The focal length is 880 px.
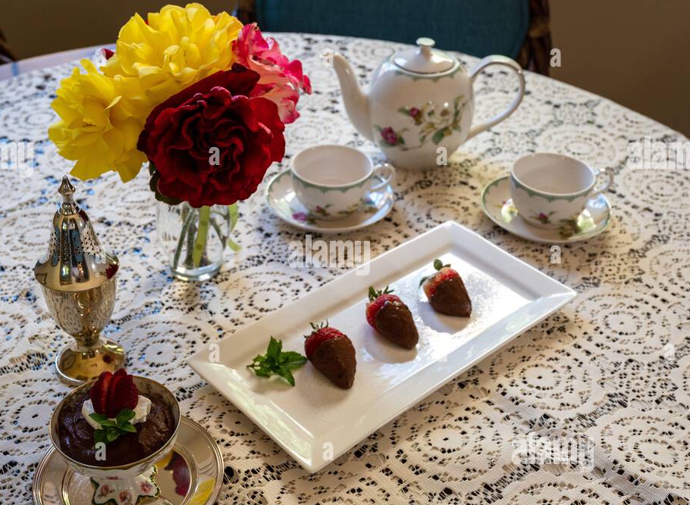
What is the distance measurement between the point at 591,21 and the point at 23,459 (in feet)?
6.94

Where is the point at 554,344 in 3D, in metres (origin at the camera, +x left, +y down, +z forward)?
(-0.26, 0.11, 1.07)

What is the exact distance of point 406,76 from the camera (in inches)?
51.7

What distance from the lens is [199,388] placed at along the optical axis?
39.1 inches

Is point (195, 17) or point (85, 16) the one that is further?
point (85, 16)

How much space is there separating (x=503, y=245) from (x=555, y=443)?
1.22ft

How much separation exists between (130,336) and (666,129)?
98cm

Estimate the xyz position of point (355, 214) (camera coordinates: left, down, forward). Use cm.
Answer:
(-1, -6, 129)

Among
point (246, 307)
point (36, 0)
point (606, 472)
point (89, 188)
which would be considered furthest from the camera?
point (36, 0)

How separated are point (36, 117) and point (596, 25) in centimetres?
168

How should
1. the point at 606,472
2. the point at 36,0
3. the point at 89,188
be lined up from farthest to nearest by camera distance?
the point at 36,0
the point at 89,188
the point at 606,472

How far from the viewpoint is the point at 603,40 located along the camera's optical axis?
254 centimetres

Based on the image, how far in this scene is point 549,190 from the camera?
132 cm

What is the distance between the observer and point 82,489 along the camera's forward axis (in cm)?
85

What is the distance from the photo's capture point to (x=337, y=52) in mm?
1626

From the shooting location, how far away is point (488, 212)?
4.22 ft

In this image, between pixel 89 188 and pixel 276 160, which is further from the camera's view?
pixel 89 188

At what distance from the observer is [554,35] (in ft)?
8.42

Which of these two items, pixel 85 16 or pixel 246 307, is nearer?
pixel 246 307

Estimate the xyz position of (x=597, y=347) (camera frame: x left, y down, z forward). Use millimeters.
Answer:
(-306, 116, 1066)

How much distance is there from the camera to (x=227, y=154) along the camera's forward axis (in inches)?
36.2

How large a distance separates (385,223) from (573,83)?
5.09ft

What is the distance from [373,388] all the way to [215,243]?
0.32m
